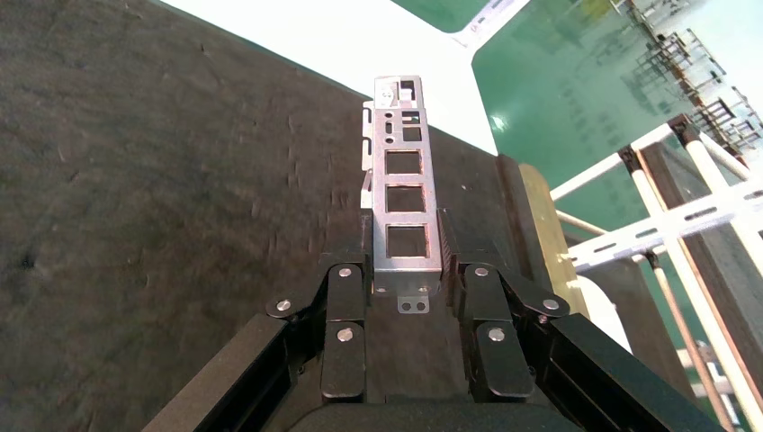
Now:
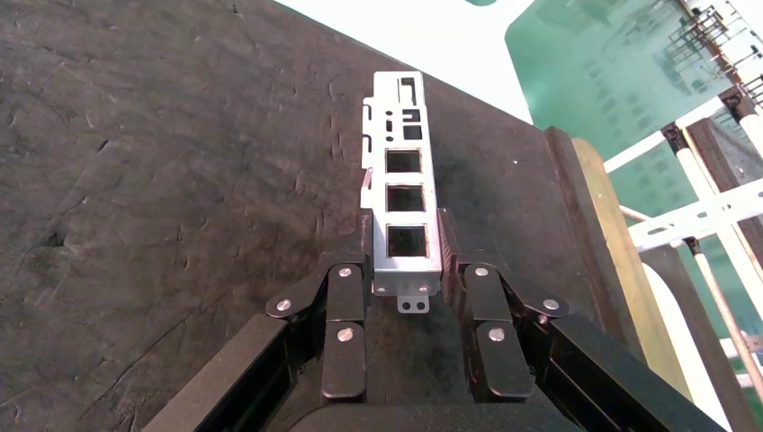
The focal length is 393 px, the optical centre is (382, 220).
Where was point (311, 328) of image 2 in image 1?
on the gripper
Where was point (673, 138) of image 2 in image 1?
[628, 159]
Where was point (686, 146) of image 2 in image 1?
[639, 167]
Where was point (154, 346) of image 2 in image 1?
[113, 356]
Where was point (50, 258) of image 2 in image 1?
[22, 279]
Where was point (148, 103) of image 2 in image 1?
[117, 138]
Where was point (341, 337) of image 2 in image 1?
on the gripper
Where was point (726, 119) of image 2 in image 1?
[676, 143]
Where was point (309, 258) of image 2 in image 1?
[260, 277]
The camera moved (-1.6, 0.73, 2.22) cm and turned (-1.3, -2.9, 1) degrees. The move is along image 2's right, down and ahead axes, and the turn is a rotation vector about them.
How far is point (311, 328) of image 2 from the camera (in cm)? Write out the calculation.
In image 1: it moves with the camera, so can't triangulate
Depth by eye ≈ 10.9 cm
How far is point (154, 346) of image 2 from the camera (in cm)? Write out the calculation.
In image 1: (113, 356)
Lens distortion: small
Corrected for the turn = (113, 356) rotated by (1.3, 2.9, -1) degrees = (145, 346)
Shift in x = 145 - 154 = -9 px, too small to triangulate
Depth by eye ≈ 11.4 cm
